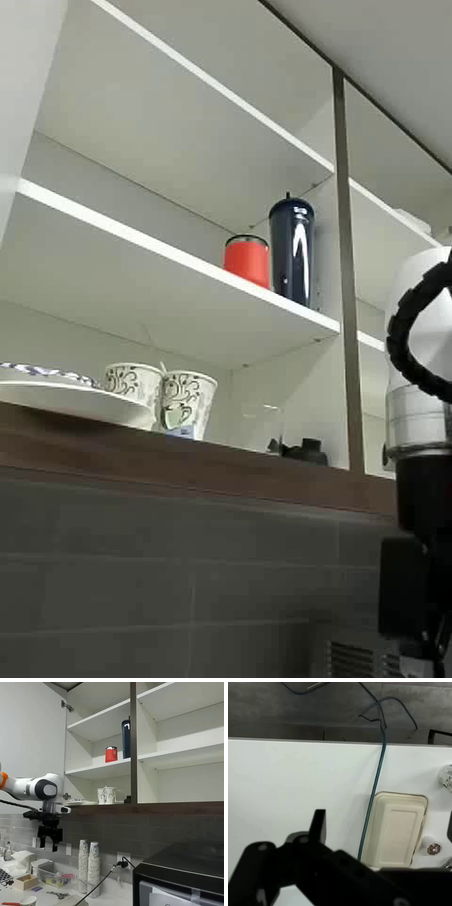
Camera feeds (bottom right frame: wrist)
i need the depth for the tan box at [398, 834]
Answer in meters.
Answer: The tan box at [398, 834] is at a depth of 0.592 m.
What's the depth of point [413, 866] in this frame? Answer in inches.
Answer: In camera coordinates, point [413, 866] has a depth of 28.6 in.
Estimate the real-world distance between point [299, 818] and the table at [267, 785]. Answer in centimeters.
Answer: In the real scene, point [299, 818] and the table at [267, 785] are separated by 12.6 cm, point to point.
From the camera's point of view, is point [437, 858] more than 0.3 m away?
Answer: Yes
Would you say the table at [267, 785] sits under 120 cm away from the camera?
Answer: Yes
